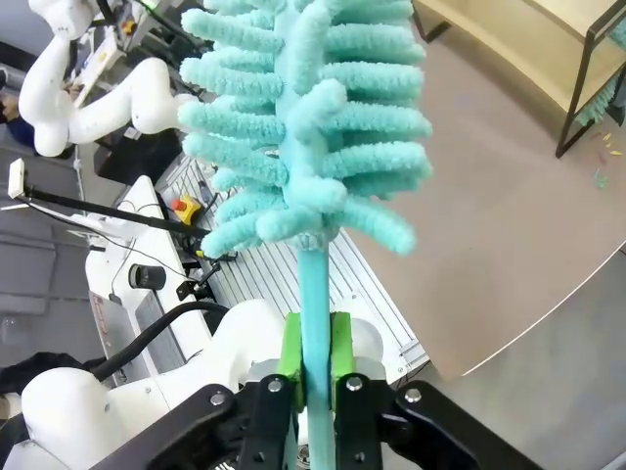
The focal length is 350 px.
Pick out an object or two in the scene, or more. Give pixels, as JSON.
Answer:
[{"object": "teal duster", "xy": [308, 128]}]

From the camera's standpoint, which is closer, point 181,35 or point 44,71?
point 44,71

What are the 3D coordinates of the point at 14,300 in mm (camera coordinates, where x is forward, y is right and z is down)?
(2501, -2867, 561)

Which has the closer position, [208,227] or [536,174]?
[536,174]

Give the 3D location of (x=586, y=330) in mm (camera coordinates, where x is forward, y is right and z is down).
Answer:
(1094, 1103, 358)

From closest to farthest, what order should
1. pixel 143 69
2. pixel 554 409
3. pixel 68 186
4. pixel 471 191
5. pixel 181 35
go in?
pixel 471 191
pixel 143 69
pixel 554 409
pixel 181 35
pixel 68 186

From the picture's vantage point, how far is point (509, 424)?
1189mm

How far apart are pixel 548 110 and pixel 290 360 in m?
0.712

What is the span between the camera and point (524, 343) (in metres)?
1.227

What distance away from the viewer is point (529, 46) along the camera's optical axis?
442 millimetres

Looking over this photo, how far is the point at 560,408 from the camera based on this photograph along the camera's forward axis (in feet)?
3.557

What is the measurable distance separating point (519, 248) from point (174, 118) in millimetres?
909

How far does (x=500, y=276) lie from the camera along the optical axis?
580 mm

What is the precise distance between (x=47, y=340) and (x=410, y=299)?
3465mm

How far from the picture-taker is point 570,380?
3.573 ft

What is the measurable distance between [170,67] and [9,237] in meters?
2.560

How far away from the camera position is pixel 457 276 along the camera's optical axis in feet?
2.037

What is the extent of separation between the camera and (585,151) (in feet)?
1.683
